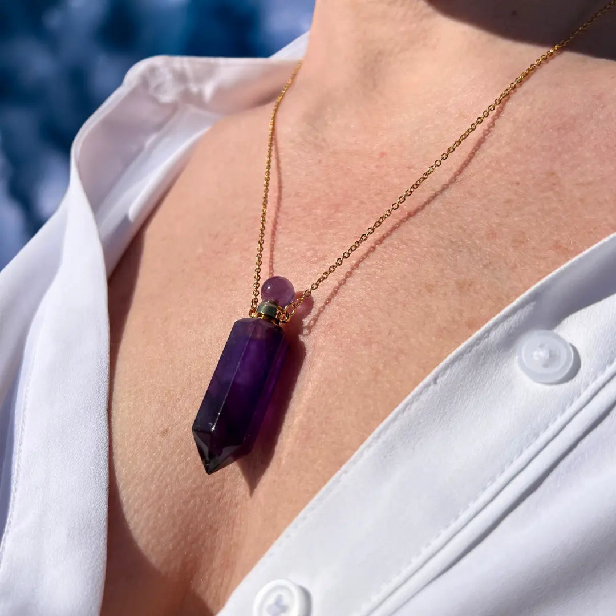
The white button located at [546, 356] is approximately 1.2 cm in width.
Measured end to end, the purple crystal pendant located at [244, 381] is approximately 4.3 cm.
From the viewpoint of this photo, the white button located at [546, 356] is 15.5 cm away.
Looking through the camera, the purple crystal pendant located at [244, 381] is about 17.2 cm away.
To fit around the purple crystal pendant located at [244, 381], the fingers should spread 1.3 cm.
